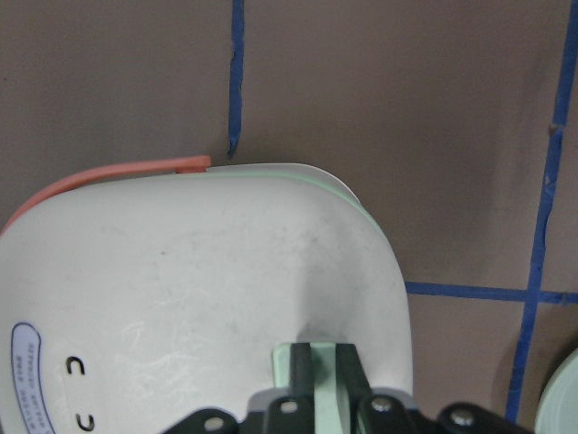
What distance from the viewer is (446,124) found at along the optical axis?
0.32m

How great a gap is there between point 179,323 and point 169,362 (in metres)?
0.02

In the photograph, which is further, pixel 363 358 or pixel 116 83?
pixel 116 83

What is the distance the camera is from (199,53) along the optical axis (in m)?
0.33

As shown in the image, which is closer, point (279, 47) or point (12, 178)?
point (279, 47)

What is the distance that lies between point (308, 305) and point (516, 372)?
279mm

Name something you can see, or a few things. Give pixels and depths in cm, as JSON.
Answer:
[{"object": "button", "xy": [281, 361], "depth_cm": 16.2}]

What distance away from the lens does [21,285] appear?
0.17m

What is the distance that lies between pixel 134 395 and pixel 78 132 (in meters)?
0.25

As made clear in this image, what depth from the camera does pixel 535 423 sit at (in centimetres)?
33.6

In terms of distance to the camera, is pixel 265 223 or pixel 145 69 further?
pixel 145 69

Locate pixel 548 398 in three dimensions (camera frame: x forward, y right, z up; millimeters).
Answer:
(330, 202, -142)

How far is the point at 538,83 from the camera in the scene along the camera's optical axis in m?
0.31

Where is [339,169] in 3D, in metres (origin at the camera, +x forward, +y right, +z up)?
(0.333, 0.040, 0.037)

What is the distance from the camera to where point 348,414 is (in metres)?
0.13

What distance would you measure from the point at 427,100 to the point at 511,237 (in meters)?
0.12

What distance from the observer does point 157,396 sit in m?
0.17

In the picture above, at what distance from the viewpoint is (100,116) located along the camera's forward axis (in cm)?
34.3
